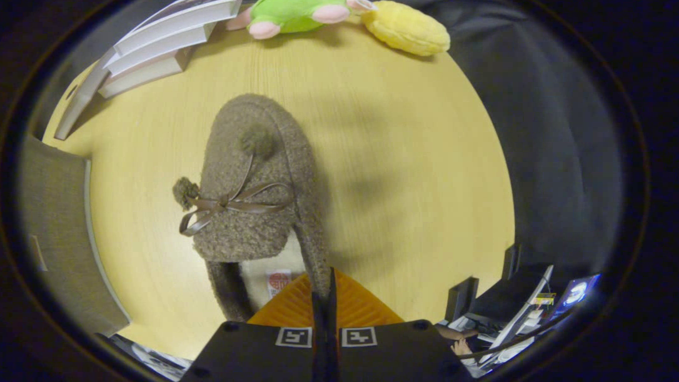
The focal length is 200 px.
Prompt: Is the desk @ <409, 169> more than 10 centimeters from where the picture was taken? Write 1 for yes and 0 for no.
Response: 1

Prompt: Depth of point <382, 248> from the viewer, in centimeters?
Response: 20.7 centimeters

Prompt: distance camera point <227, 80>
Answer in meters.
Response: 0.189 meters

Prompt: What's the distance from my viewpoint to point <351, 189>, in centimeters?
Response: 20.8 centimeters

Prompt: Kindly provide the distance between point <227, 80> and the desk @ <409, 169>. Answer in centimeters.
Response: 25.6 centimeters

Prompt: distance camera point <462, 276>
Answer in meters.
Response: 0.240 meters

